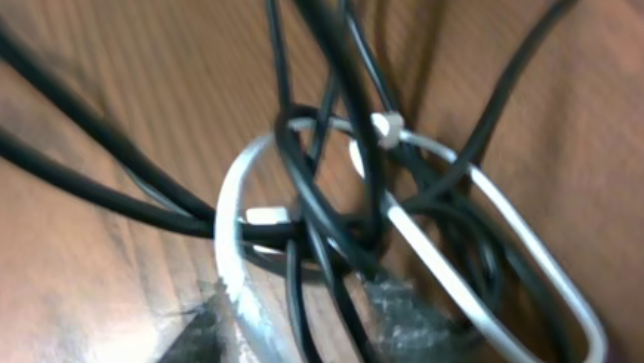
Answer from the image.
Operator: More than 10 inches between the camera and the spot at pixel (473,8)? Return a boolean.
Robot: false
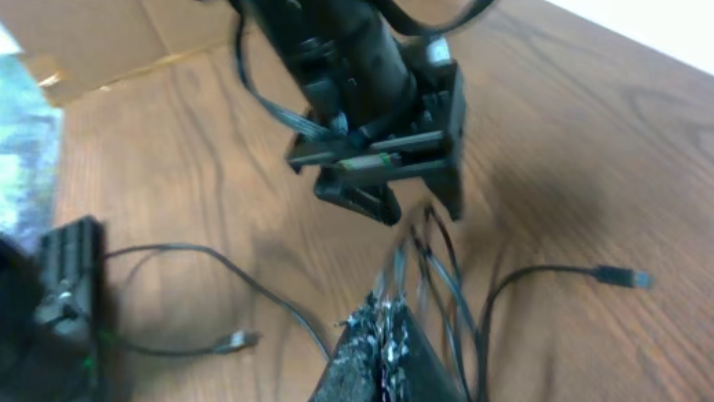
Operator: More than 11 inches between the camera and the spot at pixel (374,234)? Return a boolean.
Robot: true
